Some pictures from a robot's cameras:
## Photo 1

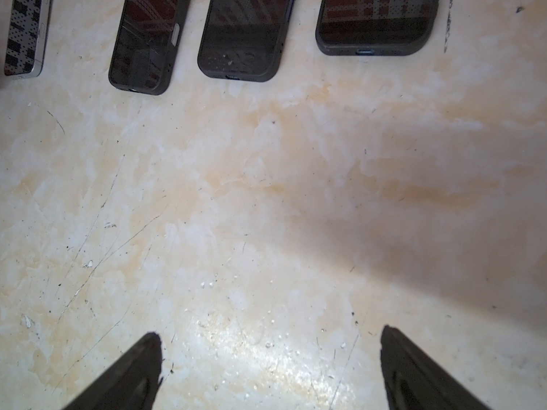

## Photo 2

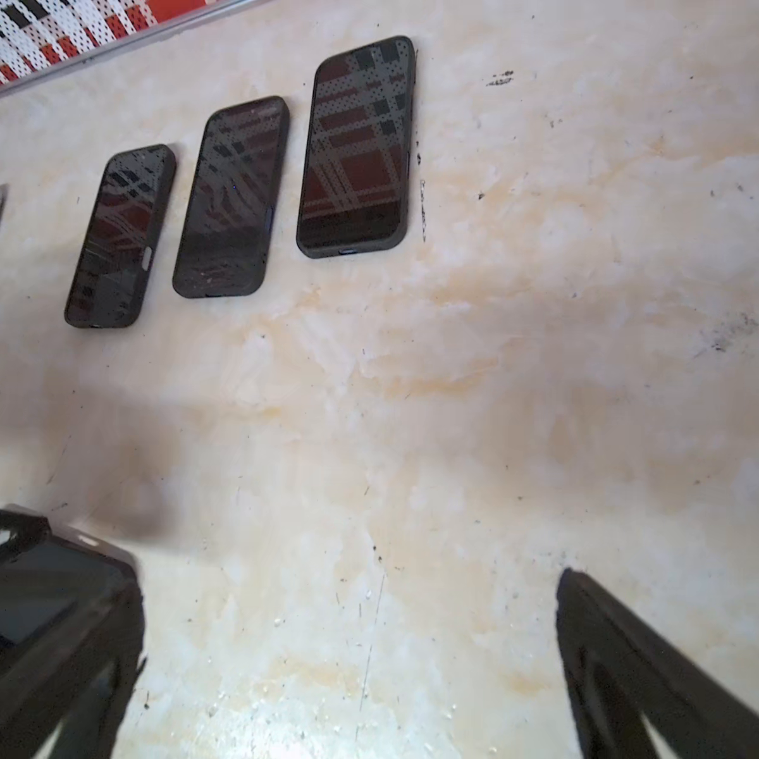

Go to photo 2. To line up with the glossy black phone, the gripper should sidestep left.
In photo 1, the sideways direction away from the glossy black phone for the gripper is left.
